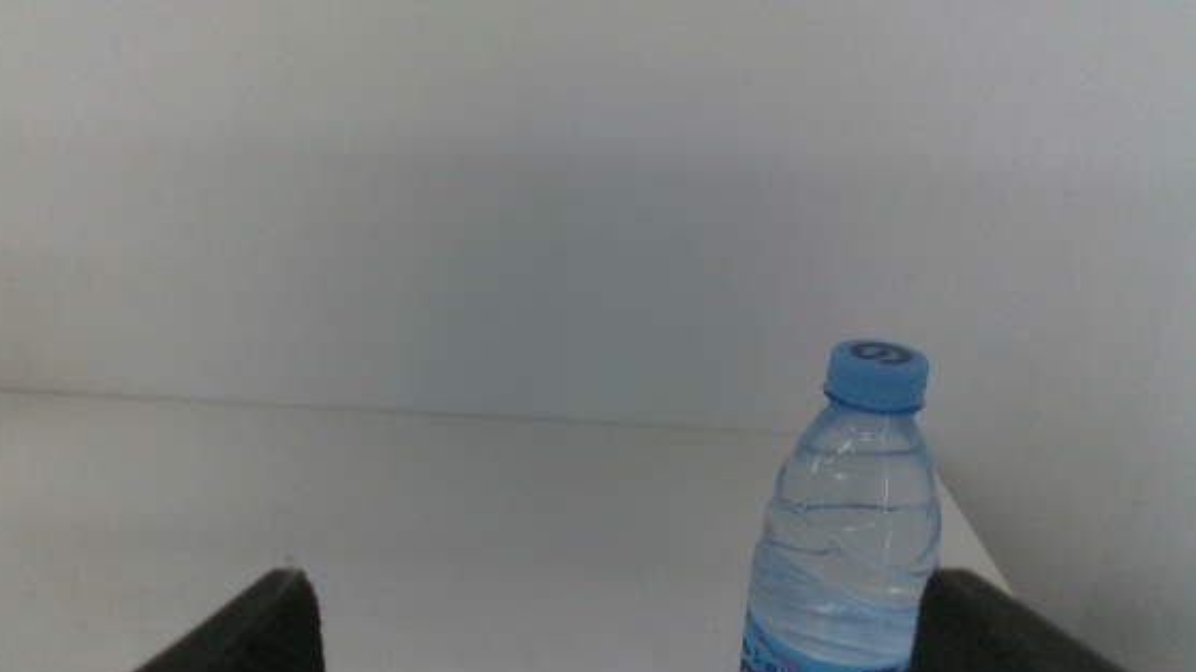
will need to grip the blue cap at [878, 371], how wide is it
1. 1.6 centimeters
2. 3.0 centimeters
2.
